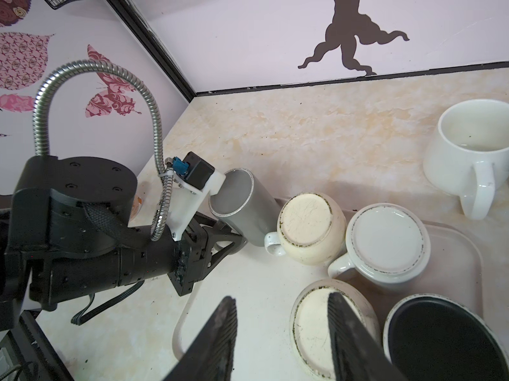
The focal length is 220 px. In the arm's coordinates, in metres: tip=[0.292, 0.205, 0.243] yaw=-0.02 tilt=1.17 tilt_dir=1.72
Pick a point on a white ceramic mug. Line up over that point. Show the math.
White ceramic mug: at (386, 239)
Where the gripper would land: (348, 341)
Error right in the picture ~ 0.066 m
Error up in the picture ~ 0.076 m
Picture right, in the arm's axes = (cos(yaw), sin(yaw)) = (cos(-0.02), sin(-0.02)) = (1.000, -0.020)
Picture up, in the arm's axes = (-sin(yaw), cos(yaw)) = (0.020, 1.000)
Move = error right * picture right + error up * picture up = 0.066 * (1.000, -0.020) + 0.076 * (0.020, 1.000) = (0.068, 0.075) m
Target = tip + move = (0.292, 0.205) + (0.068, 0.075) = (0.360, 0.280) m
Distance to move = sqrt(0.068**2 + 0.075**2) = 0.101 m
Lined up before moving (within 0.02 m)? 0.101 >= 0.02, so no
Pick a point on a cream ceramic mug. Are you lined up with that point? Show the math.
Cream ceramic mug: at (306, 226)
Where the gripper would land: (348, 341)
Error right in the picture ~ -0.016 m
Error up in the picture ~ 0.103 m
Picture right, in the arm's axes = (cos(yaw), sin(yaw)) = (cos(-0.02), sin(-0.02)) = (1.000, -0.020)
Picture up, in the arm's axes = (-sin(yaw), cos(yaw)) = (0.020, 1.000)
Move = error right * picture right + error up * picture up = -0.016 * (1.000, -0.020) + 0.103 * (0.020, 1.000) = (-0.014, 0.103) m
Target = tip + move = (0.292, 0.205) + (-0.014, 0.103) = (0.278, 0.308) m
Distance to move = sqrt((-0.014)**2 + 0.103**2) = 0.104 m
Lined up (within 0.02 m)? 0.104 >= 0.02, so no
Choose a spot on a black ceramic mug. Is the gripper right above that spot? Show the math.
Black ceramic mug: at (444, 343)
Where the gripper would land: (348, 341)
Error right in the picture ~ 0.082 m
Error up in the picture ~ -0.009 m
Picture right, in the arm's axes = (cos(yaw), sin(yaw)) = (cos(-0.02), sin(-0.02)) = (1.000, -0.020)
Picture up, in the arm's axes = (-sin(yaw), cos(yaw)) = (0.020, 1.000)
Move = error right * picture right + error up * picture up = 0.082 * (1.000, -0.020) + (-0.009) * (0.020, 1.000) = (0.082, -0.011) m
Target = tip + move = (0.292, 0.205) + (0.082, -0.011) = (0.374, 0.194) m
Distance to move = sqrt(0.082**2 + (-0.011)**2) = 0.083 m
Lined up (within 0.02 m)? 0.083 >= 0.02, so no
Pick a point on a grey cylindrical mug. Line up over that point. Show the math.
Grey cylindrical mug: at (245, 206)
Where the gripper would land: (348, 341)
Error right in the picture ~ -0.092 m
Error up in the picture ~ 0.135 m
Picture right, in the arm's axes = (cos(yaw), sin(yaw)) = (cos(-0.02), sin(-0.02)) = (1.000, -0.020)
Picture up, in the arm's axes = (-sin(yaw), cos(yaw)) = (0.020, 1.000)
Move = error right * picture right + error up * picture up = -0.092 * (1.000, -0.020) + 0.135 * (0.020, 1.000) = (-0.089, 0.137) m
Target = tip + move = (0.292, 0.205) + (-0.089, 0.137) = (0.203, 0.342) m
Distance to move = sqrt((-0.089)**2 + 0.137**2) = 0.163 m
Lined up before moving (within 0.02 m)? 0.163 >= 0.02, so no
